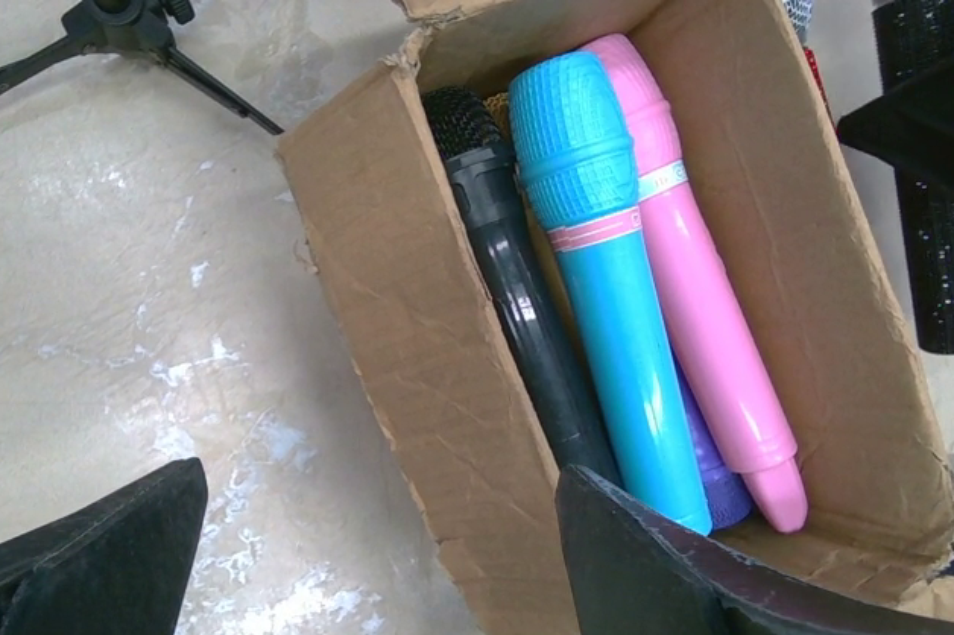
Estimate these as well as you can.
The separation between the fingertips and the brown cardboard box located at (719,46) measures 0.220 m.
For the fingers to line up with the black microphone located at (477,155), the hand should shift 0.032 m to the right.
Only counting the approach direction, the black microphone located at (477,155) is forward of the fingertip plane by 0.150 m.
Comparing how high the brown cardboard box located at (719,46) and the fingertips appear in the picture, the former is higher.
